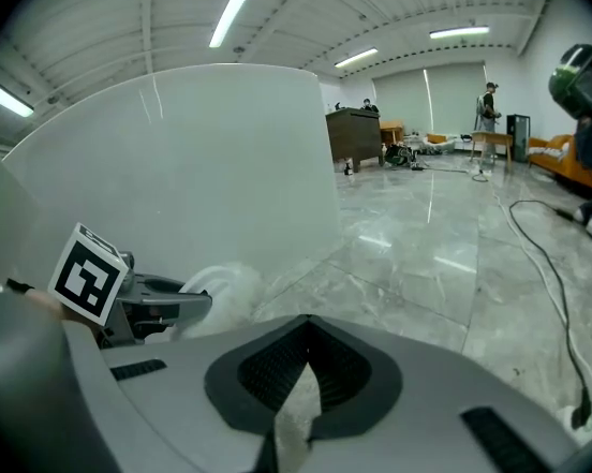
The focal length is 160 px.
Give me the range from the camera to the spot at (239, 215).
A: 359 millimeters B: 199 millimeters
A: 359 millimeters
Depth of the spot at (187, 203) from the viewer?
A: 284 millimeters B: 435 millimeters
A: 284 millimeters
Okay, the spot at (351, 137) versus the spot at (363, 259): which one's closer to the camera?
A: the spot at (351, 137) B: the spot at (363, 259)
B: the spot at (363, 259)
